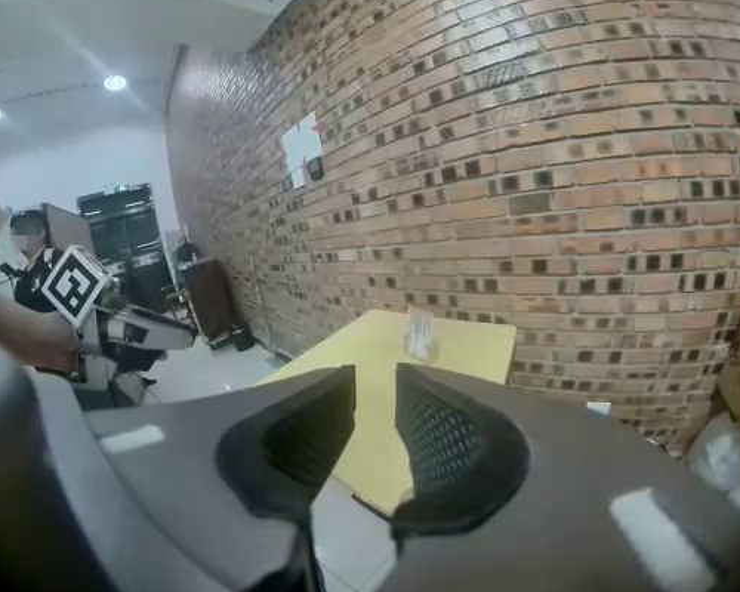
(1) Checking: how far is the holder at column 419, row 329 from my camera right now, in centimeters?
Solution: From where the picture was taken, the holder at column 419, row 329 is about 62.1 cm away.
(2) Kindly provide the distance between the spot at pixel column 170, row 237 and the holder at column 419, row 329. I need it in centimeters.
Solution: distance from the spot at pixel column 170, row 237 to the holder at column 419, row 329 is roughly 516.5 cm
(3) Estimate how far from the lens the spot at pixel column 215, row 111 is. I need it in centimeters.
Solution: The spot at pixel column 215, row 111 appears at a camera distance of 139.4 cm.
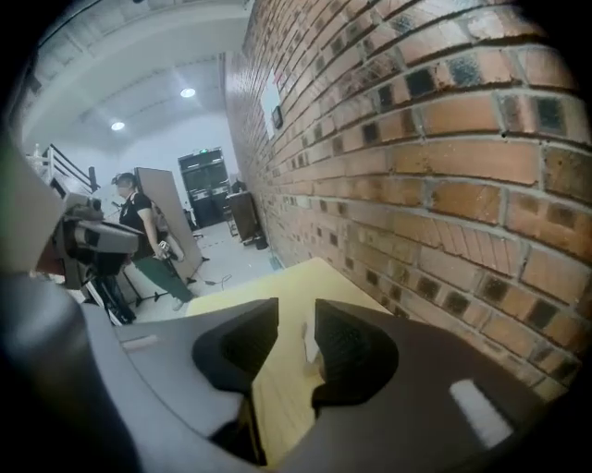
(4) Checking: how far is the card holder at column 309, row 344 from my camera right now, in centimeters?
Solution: From where the picture was taken, the card holder at column 309, row 344 is about 25.7 cm away.
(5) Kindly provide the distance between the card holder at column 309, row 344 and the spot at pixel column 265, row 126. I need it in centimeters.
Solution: distance from the card holder at column 309, row 344 to the spot at pixel column 265, row 126 is roughly 109.1 cm
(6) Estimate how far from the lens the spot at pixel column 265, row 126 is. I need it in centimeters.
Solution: The spot at pixel column 265, row 126 appears at a camera distance of 77.2 cm.
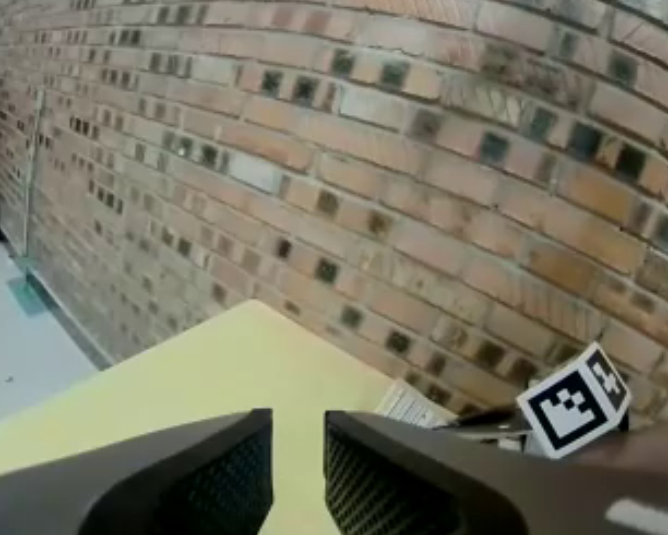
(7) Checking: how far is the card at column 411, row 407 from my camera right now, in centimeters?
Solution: From where the picture was taken, the card at column 411, row 407 is about 38.0 cm away.
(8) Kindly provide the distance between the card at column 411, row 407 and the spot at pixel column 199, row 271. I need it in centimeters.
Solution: distance from the card at column 411, row 407 to the spot at pixel column 199, row 271 is roughly 58.7 cm
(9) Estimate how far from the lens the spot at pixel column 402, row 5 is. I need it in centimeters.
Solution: The spot at pixel column 402, row 5 appears at a camera distance of 44.2 cm.
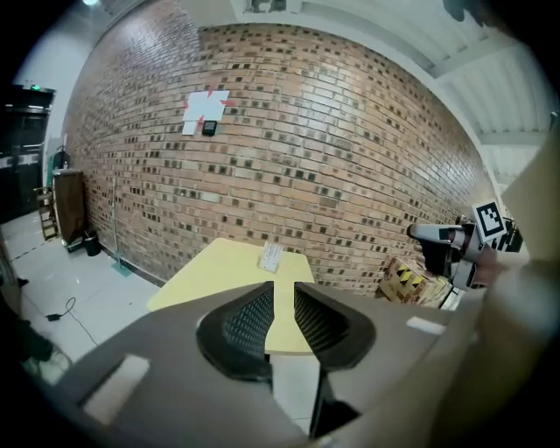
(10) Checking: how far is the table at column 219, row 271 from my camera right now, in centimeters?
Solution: From where the picture was taken, the table at column 219, row 271 is about 53.4 cm away.
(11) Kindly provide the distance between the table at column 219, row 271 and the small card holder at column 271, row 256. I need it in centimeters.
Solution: distance from the table at column 219, row 271 to the small card holder at column 271, row 256 is roughly 25.3 cm
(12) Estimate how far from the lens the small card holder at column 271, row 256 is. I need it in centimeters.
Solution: The small card holder at column 271, row 256 appears at a camera distance of 62.5 cm.
